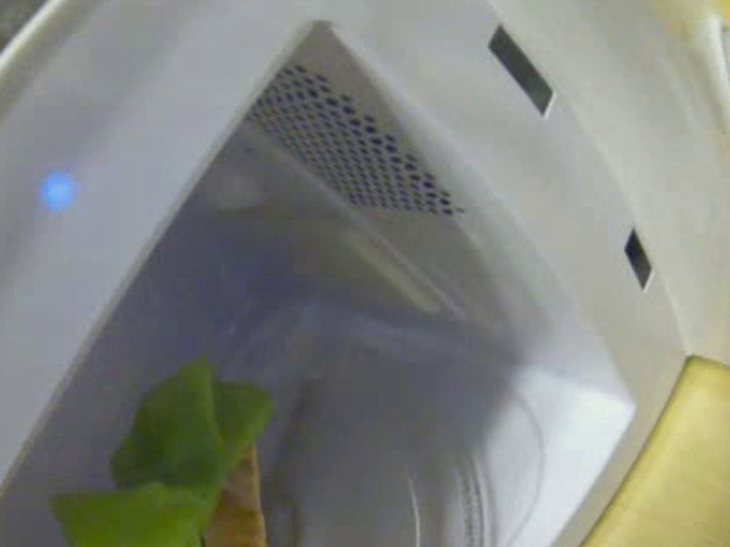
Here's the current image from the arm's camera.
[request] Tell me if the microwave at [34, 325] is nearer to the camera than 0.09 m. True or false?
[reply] True
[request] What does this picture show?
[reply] It shows a tilted close-up view into an open white microwave, with green gripper-like tips at the lower left.
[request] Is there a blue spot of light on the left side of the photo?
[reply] Yes, there is a blue spot of light on the left side.
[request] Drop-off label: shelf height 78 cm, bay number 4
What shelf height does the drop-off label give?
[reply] 78 cm
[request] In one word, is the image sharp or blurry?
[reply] Blurry
